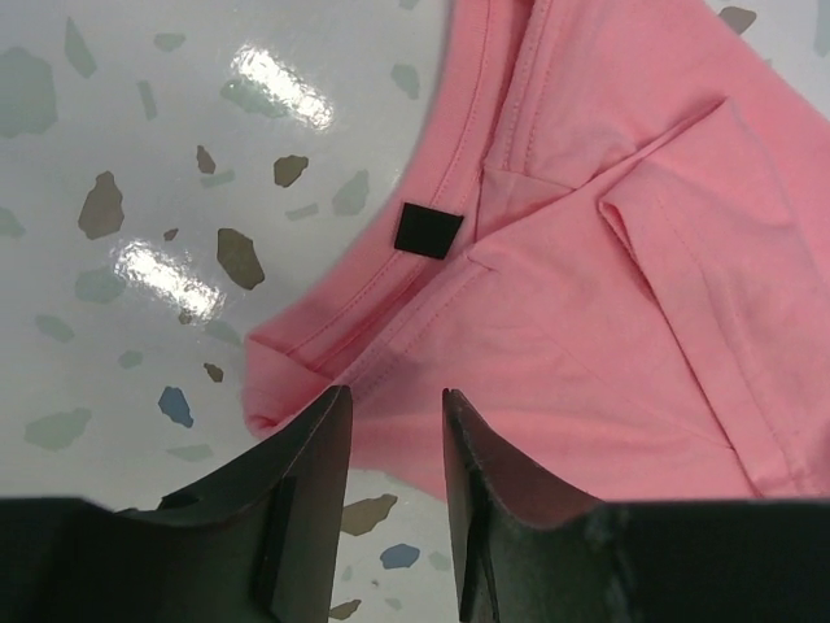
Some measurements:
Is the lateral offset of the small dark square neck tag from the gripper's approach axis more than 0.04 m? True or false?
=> false
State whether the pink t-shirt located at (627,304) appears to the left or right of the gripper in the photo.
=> right
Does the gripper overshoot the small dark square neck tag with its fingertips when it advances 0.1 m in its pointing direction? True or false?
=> true
